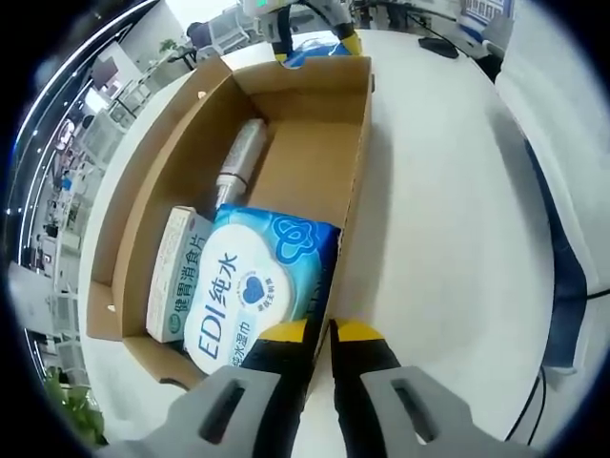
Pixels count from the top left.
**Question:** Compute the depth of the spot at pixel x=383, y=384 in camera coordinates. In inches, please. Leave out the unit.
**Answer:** 2.1

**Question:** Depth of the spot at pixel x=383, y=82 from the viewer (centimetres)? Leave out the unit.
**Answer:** 23.4

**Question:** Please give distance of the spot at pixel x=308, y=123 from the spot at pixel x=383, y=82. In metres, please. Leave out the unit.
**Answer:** 0.148

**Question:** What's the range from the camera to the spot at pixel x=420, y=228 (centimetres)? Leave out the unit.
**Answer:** 16.4

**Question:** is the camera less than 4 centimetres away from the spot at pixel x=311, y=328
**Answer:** No

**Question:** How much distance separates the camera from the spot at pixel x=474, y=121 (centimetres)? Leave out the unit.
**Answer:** 18.7

